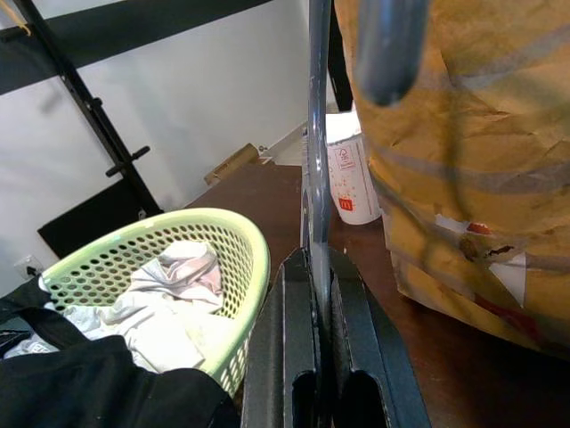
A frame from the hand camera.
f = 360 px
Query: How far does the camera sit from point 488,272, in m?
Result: 0.209m.
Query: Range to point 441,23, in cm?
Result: It's roughly 14.0cm from the lens.
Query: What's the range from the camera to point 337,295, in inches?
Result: Maybe 3.1in.
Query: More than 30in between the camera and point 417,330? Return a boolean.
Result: False
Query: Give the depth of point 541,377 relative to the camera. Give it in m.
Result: 0.246m or so.
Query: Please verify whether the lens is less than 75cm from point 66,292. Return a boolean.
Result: True
